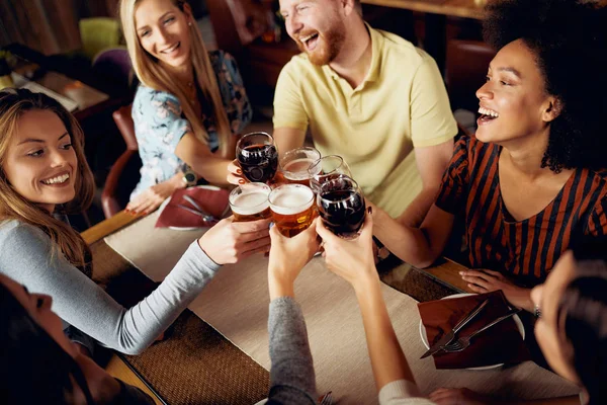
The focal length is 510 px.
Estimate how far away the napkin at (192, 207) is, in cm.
184.2
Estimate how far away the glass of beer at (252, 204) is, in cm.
142.3
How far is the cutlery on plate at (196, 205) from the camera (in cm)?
183.2
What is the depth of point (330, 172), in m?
1.419
